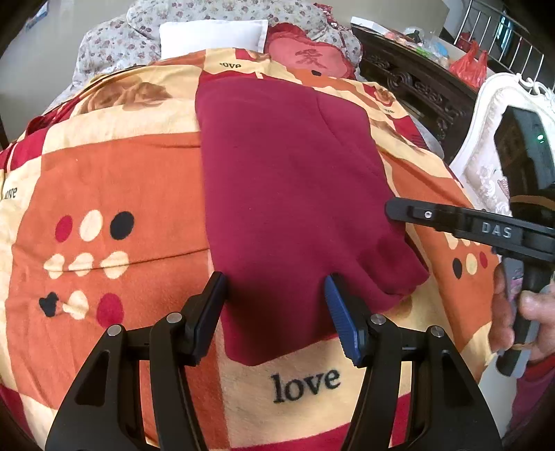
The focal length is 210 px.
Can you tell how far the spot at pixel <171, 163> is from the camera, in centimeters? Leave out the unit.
20.5
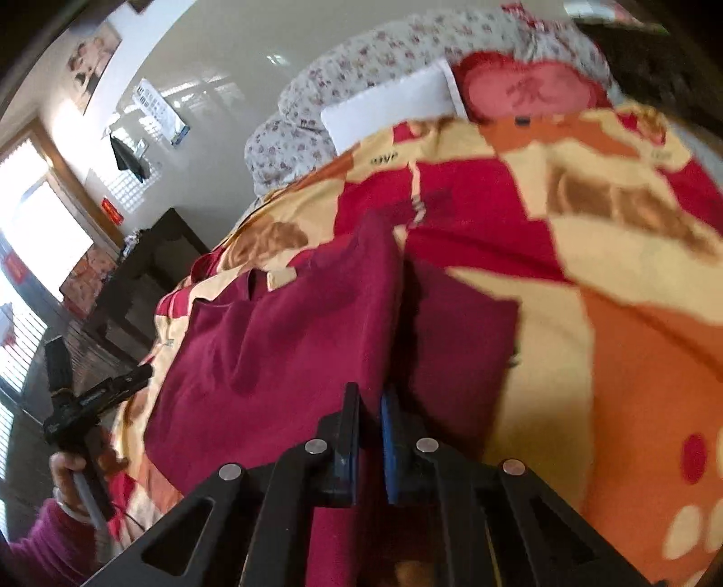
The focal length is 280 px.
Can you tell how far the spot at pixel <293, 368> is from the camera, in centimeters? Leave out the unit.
21.0
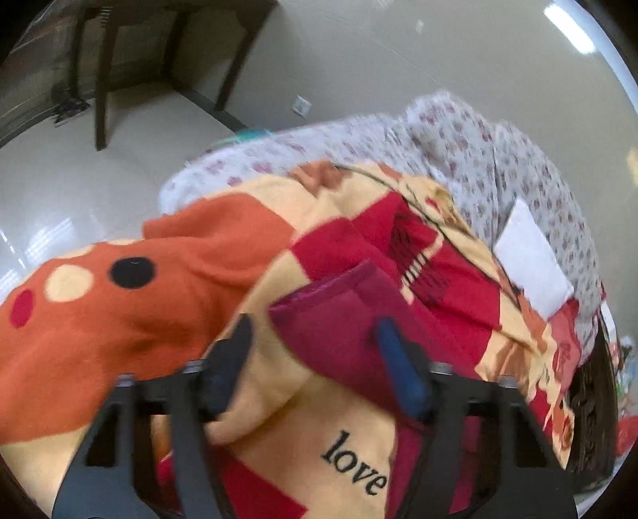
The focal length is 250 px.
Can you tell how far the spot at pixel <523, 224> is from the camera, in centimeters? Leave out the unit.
51.2
